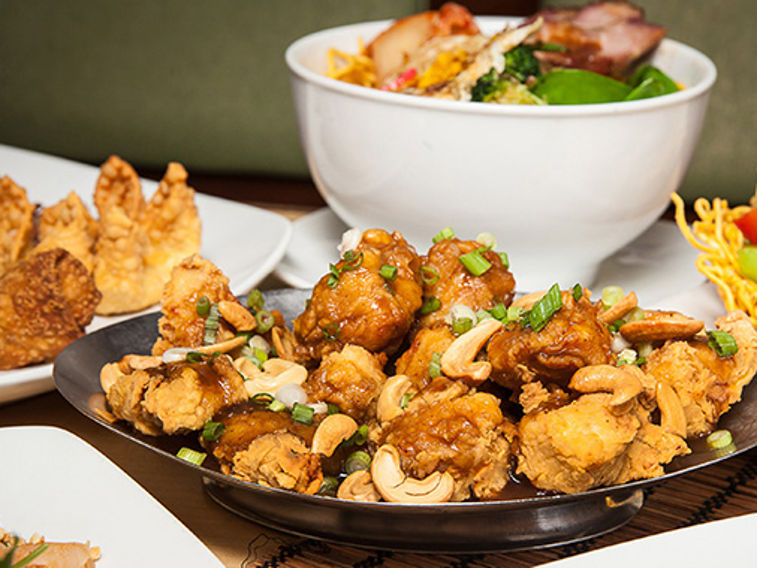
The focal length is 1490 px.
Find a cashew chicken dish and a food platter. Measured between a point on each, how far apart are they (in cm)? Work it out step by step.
Cashew chicken dish: pixel (428, 377), depth ≈ 53.9 cm
Food platter: pixel (395, 517), depth ≈ 50.9 cm
Offset across the image ≈ 4.8 cm
Depth offset = 53.9 − 50.9 = 3.0 cm
Straight-line distance = √(offset across the image² + depth offset²) = √(4.8² + 3.0²) = 5.7 cm
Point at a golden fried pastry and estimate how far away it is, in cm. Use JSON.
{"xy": [21, 314], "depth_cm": 61.5}
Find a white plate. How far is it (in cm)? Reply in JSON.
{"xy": [611, 271], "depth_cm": 76.3}
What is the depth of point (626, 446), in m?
0.495
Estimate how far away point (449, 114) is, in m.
0.667
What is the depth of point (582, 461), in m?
0.489
